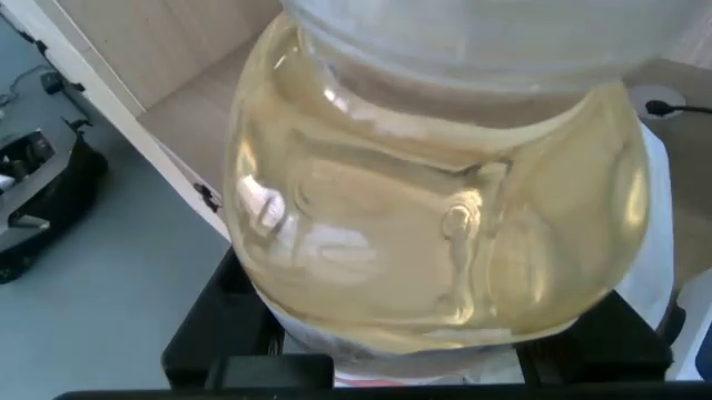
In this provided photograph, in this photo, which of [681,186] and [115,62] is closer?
[681,186]

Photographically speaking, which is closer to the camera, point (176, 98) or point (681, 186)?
point (681, 186)

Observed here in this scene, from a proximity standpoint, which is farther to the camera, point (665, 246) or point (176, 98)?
point (176, 98)

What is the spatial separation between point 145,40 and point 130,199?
1227 millimetres

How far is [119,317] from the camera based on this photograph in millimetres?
1202

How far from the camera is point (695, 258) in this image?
0.309 metres

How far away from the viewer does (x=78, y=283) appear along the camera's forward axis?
1314 mm

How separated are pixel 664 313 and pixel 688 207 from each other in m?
0.150

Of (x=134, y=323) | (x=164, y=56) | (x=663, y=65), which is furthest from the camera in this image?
(x=134, y=323)

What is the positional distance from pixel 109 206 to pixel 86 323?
1.772ft

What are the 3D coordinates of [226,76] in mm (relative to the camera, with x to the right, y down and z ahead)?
(-224, -217, 629)

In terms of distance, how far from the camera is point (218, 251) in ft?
4.278

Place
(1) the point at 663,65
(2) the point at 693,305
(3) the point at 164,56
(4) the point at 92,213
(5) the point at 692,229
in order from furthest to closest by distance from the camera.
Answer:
(4) the point at 92,213 → (3) the point at 164,56 → (1) the point at 663,65 → (5) the point at 692,229 → (2) the point at 693,305

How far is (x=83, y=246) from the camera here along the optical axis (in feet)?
4.674

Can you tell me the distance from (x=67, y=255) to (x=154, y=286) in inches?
17.98

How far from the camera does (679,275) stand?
302 millimetres

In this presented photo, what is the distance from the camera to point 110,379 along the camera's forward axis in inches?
42.18

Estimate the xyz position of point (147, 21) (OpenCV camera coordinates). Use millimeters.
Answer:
(-304, -263, 528)

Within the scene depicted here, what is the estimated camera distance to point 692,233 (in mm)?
323

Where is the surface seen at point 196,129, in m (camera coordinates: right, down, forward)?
(-0.242, -0.110, 0.551)

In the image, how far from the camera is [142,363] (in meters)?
1.085

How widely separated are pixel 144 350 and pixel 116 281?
321 millimetres

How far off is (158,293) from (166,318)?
107mm
